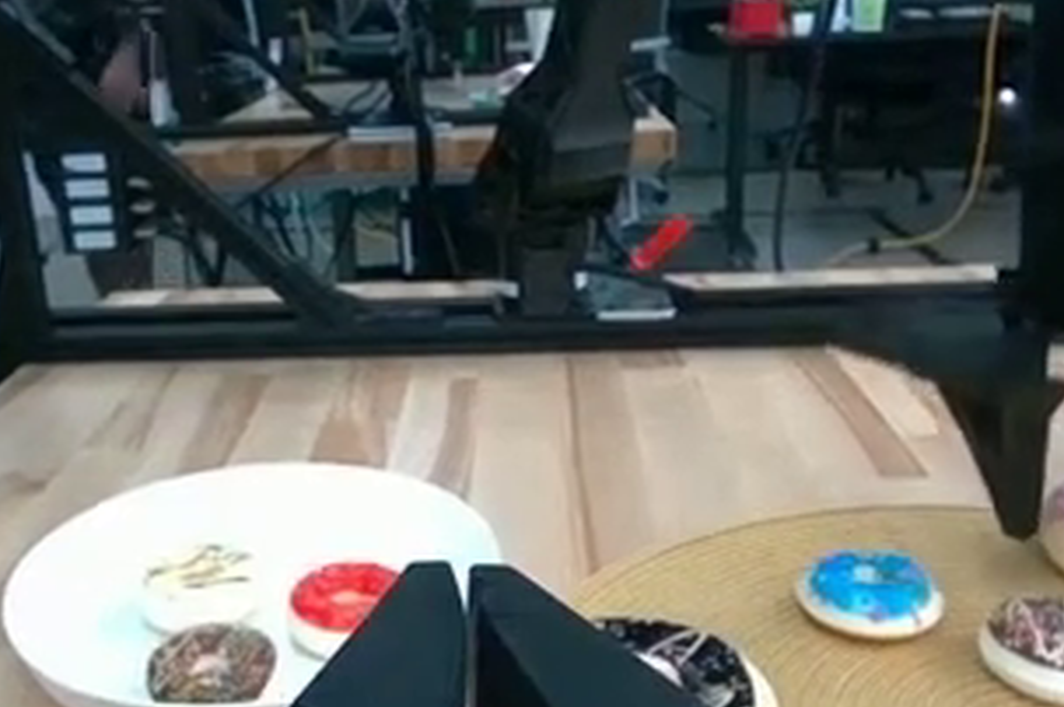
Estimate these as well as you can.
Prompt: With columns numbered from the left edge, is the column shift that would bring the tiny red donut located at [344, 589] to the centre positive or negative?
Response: positive

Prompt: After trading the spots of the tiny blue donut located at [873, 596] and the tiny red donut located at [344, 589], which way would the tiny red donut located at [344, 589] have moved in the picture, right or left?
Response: right

